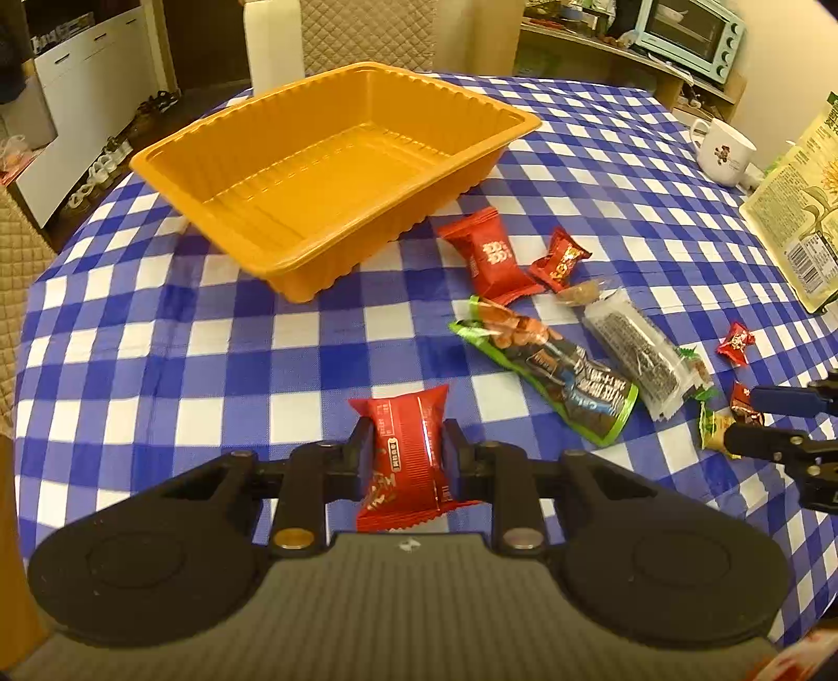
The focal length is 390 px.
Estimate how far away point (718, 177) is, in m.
0.404
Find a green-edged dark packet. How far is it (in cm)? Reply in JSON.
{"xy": [589, 393], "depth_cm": 19.4}
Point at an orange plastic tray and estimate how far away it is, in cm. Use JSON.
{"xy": [301, 178], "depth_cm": 31.3}
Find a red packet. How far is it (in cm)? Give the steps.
Location: (478, 237)
Endpoints: (465, 218), (514, 300)
Apparent span = √((514 - 465)² + (300 - 218)²) = 96 px
True span ≈ 6.2 cm
Distance = focal length · true span / apparent span = 390 · 6.2 / 96 = 25.2 cm
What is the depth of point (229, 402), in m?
0.194
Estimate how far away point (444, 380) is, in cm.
21.1
